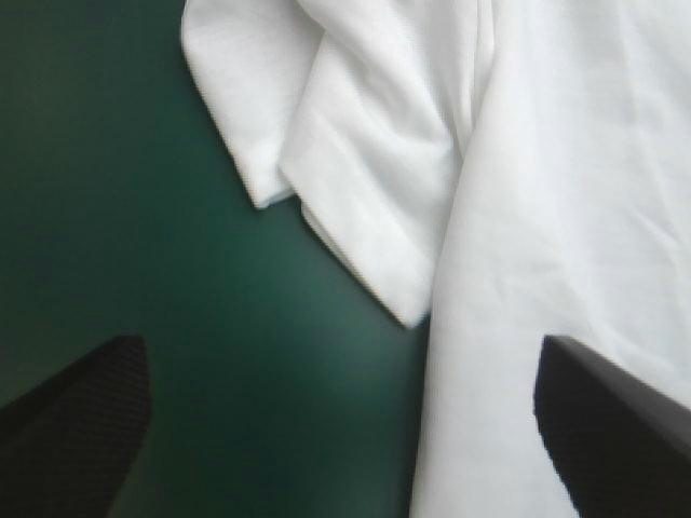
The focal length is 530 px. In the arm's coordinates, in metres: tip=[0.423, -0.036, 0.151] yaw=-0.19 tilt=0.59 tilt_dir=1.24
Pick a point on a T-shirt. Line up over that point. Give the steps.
T-shirt: at (486, 153)
Going straight down, the gripper lands at: (326, 366)
Gap right in the picture ≈ 0.066 m
Gap up in the picture ≈ 0.081 m
Picture right, in the arm's axes = (cos(yaw), sin(yaw)) = (cos(-0.19), sin(-0.19)) = (0.982, -0.189)
Picture up, in the arm's axes = (-sin(yaw), cos(yaw)) = (0.189, 0.982)
Move = gap right * picture right + gap up * picture up = 0.066 * (0.982, -0.189) + 0.081 * (0.189, 0.982) = (0.080, 0.067) m
New position = tip + move = (0.423, -0.036) + (0.080, 0.067) = (0.503, 0.031) m
Length of the move = sqrt(0.080^2 + 0.067^2) = 0.104 m
Already lined up (within 0.02 m)? 0.104 >= 0.02, so no
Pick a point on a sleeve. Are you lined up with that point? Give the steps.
Sleeve: at (251, 49)
Going straight down, the gripper lands at: (326, 366)
Gap right in the picture ≈ -0.028 m
Gap up in the picture ≈ 0.125 m
Picture right, in the arm's axes = (cos(yaw), sin(yaw)) = (cos(-0.19), sin(-0.19)) = (0.982, -0.189)
Picture up, in the arm's axes = (-sin(yaw), cos(yaw)) = (0.189, 0.982)
Move = gap right * picture right + gap up * picture up = -0.028 * (0.982, -0.189) + 0.125 * (0.189, 0.982) = (-0.004, 0.128) m
New position = tip + move = (0.423, -0.036) + (-0.004, 0.128) = (0.419, 0.092) m
Length of the move = sqrt((-0.004)^2 + 0.128^2) = 0.128 m
Lined up (within 0.02 m)? 0.128 >= 0.02, so no
